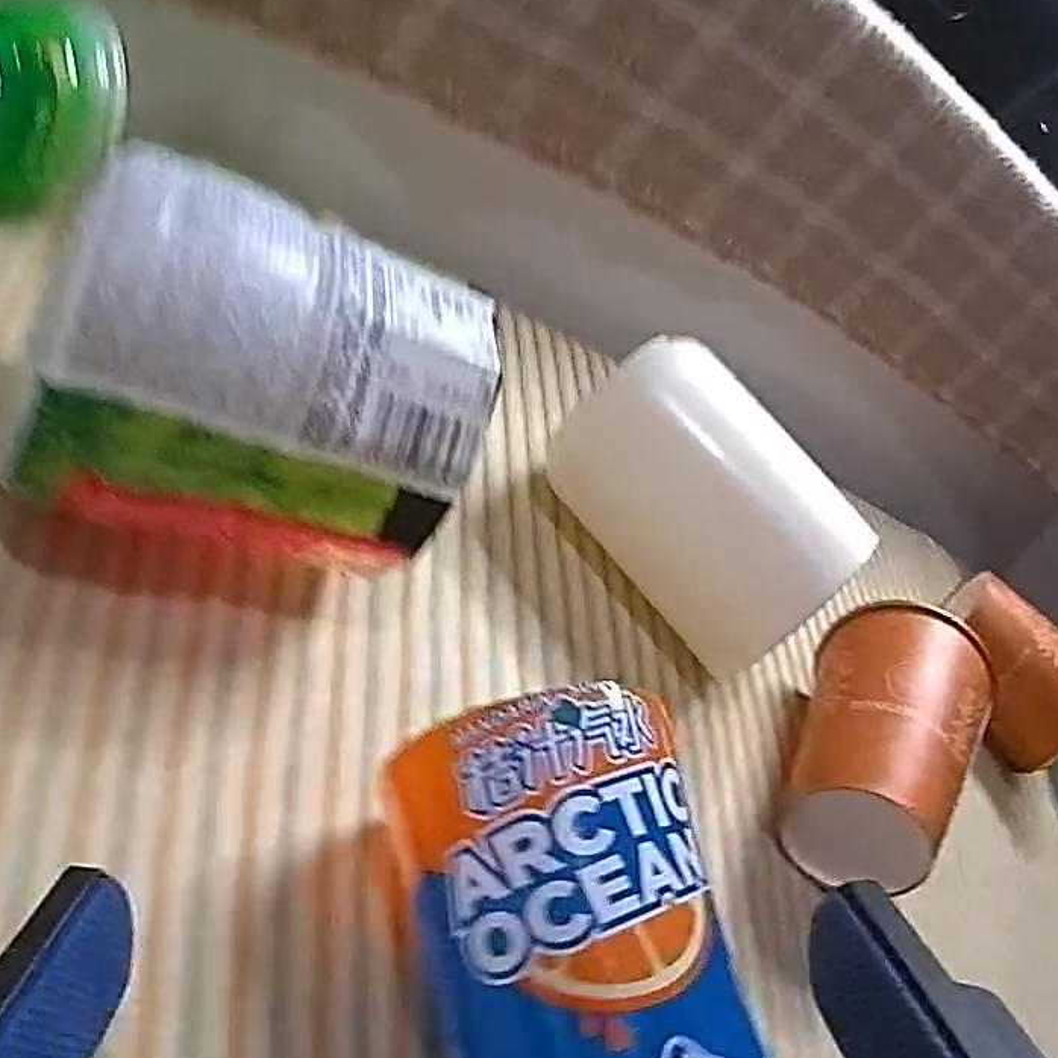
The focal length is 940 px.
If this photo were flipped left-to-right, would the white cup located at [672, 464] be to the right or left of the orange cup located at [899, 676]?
right
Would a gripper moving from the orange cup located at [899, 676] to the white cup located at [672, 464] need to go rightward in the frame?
no
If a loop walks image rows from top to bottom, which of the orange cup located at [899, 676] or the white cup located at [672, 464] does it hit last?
the orange cup
